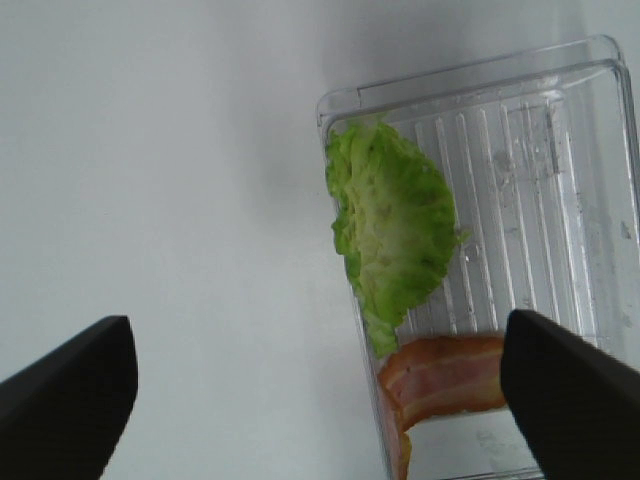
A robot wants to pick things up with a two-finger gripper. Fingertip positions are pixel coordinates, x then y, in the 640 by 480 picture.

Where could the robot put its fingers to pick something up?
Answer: [[307, 207], [494, 187]]

